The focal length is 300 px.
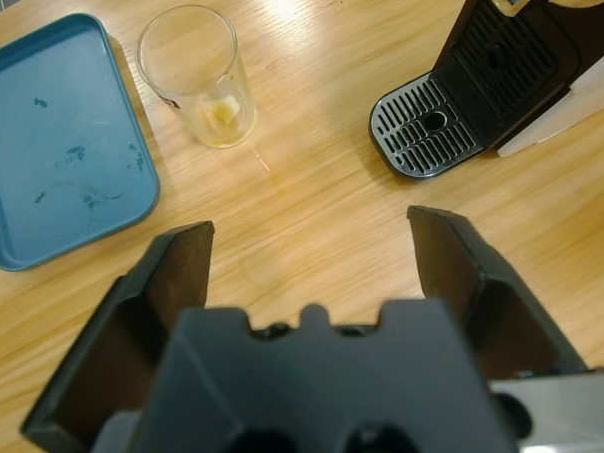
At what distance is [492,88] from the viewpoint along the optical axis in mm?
212

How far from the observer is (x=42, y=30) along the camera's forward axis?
308 mm

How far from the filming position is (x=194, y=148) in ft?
0.938

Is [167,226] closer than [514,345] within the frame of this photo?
No

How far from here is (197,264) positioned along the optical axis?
0.109 metres

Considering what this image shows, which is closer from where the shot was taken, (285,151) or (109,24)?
(285,151)

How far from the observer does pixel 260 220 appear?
0.882ft

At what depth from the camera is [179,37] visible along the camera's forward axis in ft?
0.772

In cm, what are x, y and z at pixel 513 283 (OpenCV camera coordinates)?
(5.2, 1.4, 7.1)

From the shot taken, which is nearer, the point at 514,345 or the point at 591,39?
the point at 514,345

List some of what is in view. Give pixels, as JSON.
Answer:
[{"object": "glass", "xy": [197, 74]}]

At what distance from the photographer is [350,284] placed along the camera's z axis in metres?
0.254

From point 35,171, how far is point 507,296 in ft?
1.248

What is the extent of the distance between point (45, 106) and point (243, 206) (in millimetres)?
227

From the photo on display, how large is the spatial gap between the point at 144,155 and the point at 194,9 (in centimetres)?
12.9

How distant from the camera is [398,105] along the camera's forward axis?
0.258m

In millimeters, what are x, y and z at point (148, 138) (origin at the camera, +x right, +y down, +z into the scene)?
(-145, -83, 290)

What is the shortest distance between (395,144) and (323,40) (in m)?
0.136
